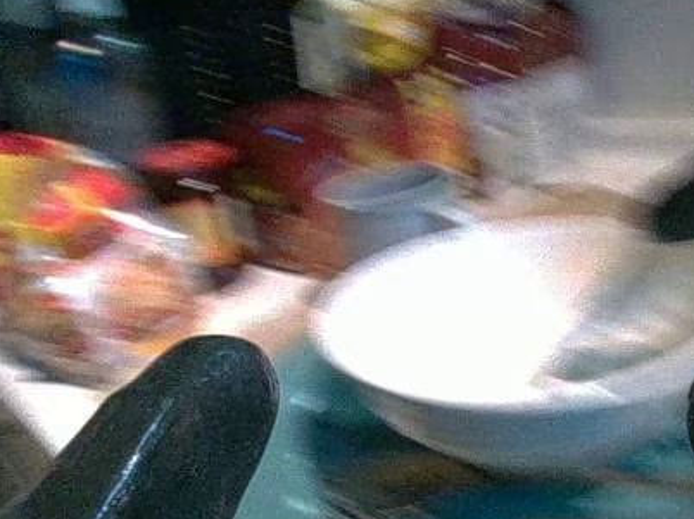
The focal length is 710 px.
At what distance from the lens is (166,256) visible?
1.519 ft

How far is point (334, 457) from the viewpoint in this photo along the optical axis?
283 millimetres

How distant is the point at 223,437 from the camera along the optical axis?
0.084 m

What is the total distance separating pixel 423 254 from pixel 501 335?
0.174 ft

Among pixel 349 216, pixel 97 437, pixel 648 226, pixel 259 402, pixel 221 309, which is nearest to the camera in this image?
pixel 97 437

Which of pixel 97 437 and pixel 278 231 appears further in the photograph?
pixel 278 231

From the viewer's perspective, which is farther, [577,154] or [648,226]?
[577,154]

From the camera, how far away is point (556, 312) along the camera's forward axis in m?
0.319

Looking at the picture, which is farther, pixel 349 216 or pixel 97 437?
pixel 349 216

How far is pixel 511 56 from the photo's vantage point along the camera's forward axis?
605 mm

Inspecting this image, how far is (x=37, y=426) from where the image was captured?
0.408m

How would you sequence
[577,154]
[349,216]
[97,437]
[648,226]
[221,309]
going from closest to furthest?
[97,437], [648,226], [349,216], [221,309], [577,154]

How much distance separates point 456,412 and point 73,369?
0.303 meters

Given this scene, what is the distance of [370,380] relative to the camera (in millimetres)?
219

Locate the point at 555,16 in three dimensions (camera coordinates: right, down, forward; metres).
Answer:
(0.188, -0.220, 0.636)

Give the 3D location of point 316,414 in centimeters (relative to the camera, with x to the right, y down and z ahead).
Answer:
(-1.3, 6.9, 30.7)

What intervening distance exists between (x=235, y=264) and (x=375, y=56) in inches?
10.02

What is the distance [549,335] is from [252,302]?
257 mm

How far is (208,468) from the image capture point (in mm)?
80

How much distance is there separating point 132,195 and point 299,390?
0.673 feet

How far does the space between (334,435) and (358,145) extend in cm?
29.2

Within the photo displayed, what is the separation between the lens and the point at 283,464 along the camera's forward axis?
27.8 cm

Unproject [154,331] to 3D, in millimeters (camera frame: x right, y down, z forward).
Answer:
(-119, 46, 447)
